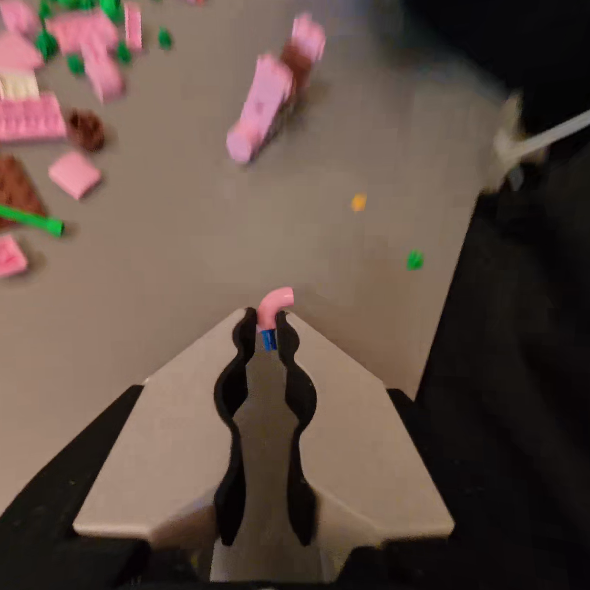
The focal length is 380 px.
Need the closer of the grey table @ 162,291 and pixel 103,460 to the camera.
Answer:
Pixel 103,460, I think.
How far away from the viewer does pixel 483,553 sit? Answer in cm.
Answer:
The camera is 5.7 cm from pixel 483,553.
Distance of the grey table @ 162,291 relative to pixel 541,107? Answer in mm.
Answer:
I get 365 mm.
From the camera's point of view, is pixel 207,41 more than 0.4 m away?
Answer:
No
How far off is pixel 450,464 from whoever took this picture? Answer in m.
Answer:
0.073 m from the camera.
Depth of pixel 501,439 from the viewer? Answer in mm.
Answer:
Depth: 202 mm.
